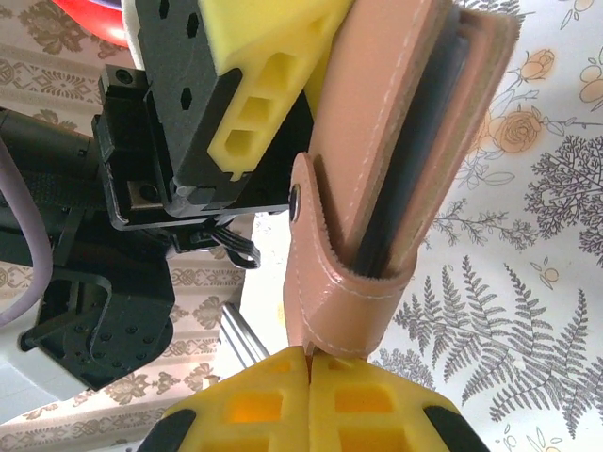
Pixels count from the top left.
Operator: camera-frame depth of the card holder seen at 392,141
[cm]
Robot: 6.0 cm
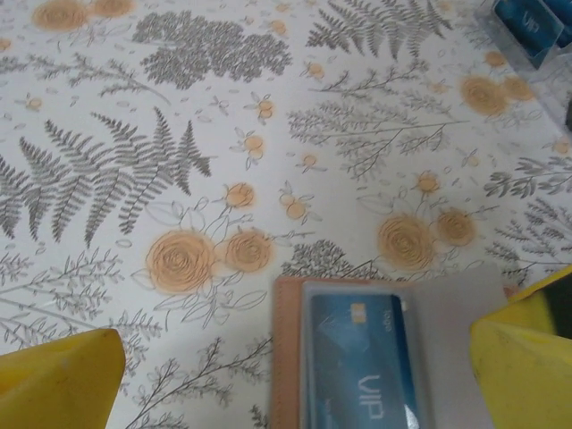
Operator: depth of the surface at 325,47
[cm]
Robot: 30.9 cm
